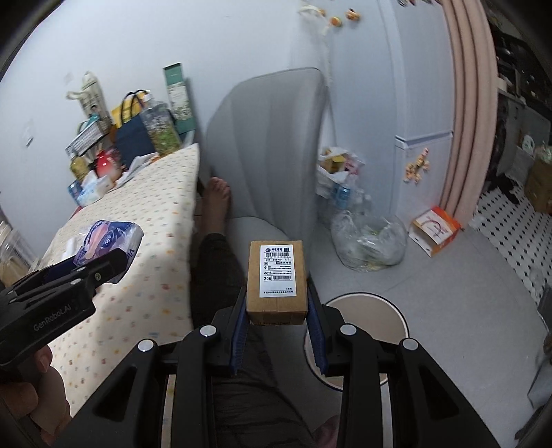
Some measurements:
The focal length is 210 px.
How wide is the small brown box near (276,294) from the gripper's point of view? Answer in millimeters. No need to be exact. Just the number.
31

How long is the small brown box near (276,294)? Answer in millimeters. No need to be exact. Just the number.
48

From the camera, how far is the fridge? Answer in millimeters. No need to be exact. Just the number.
515

If you stretched a string from the fridge near (399,86) straight to the small brown box near (276,294), how long would it be? Answer in millimeters. No need to be exact. Just the number.
826

